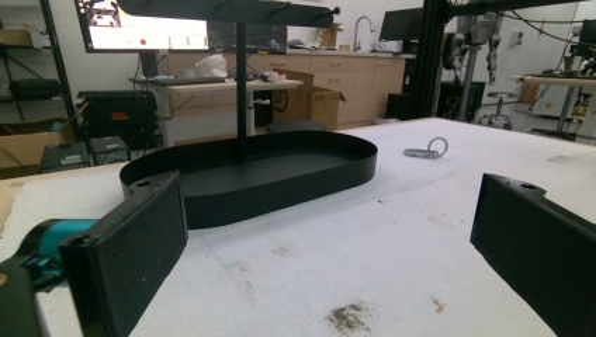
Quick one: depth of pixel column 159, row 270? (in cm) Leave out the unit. 7.9
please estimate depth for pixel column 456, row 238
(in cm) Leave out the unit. 24.8
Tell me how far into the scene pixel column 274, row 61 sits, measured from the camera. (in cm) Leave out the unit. 261.1
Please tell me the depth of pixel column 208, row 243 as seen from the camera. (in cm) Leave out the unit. 23.4
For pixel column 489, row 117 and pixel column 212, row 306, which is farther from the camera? pixel column 489, row 117
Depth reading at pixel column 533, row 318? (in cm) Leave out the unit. 17.2
